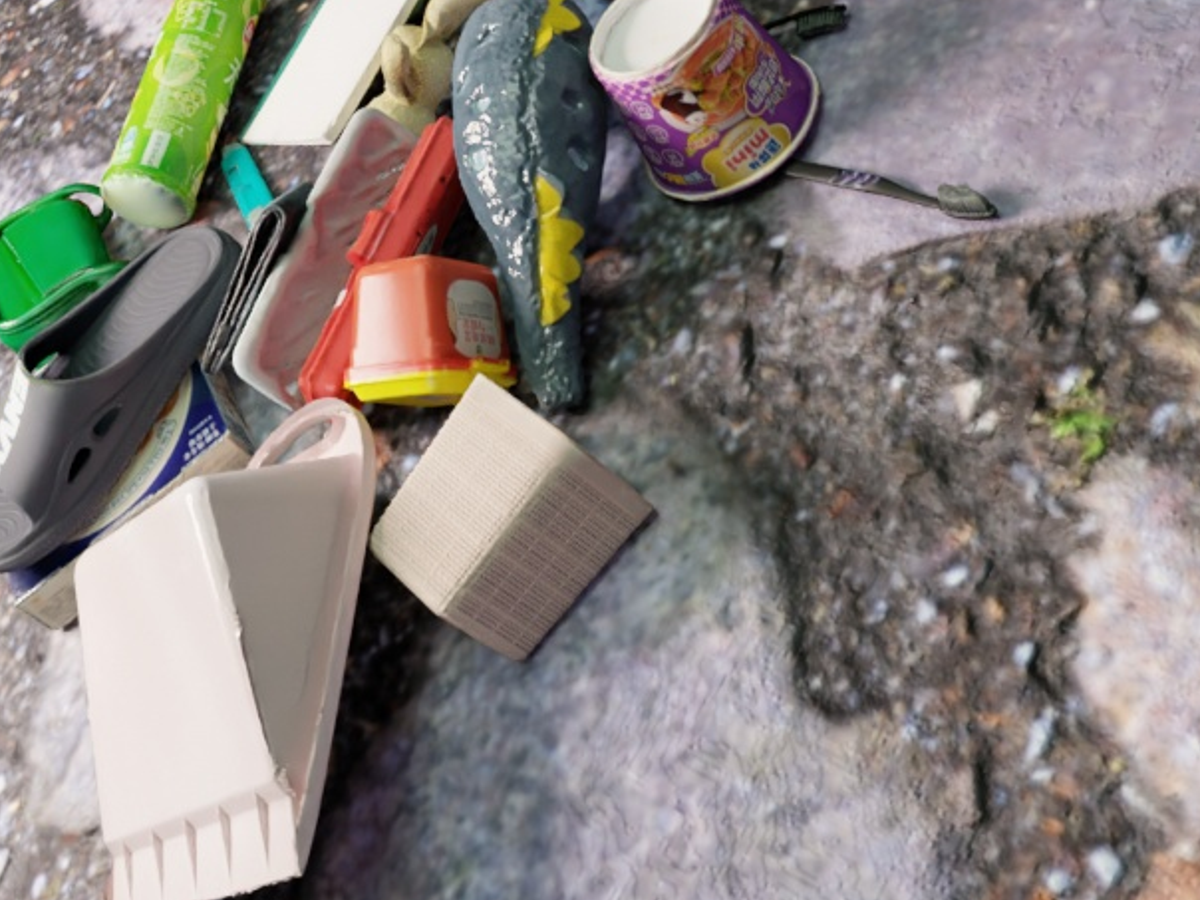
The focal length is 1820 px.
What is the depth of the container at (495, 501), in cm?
95.6
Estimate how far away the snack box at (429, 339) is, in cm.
104.7
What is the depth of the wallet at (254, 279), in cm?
116.7
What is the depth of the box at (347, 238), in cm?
113.8
